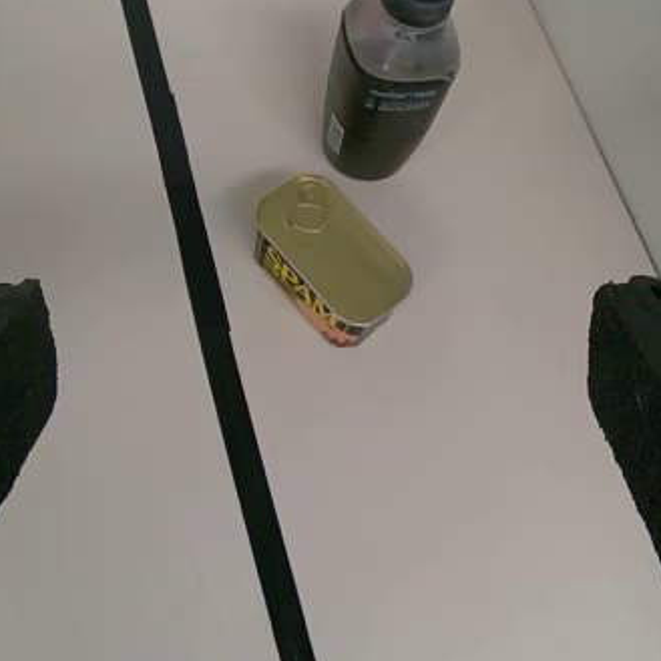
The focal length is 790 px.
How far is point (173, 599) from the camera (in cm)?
41.0
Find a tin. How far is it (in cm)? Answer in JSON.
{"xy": [332, 258], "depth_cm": 46.4}
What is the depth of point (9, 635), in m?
0.39
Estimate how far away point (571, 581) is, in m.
0.46
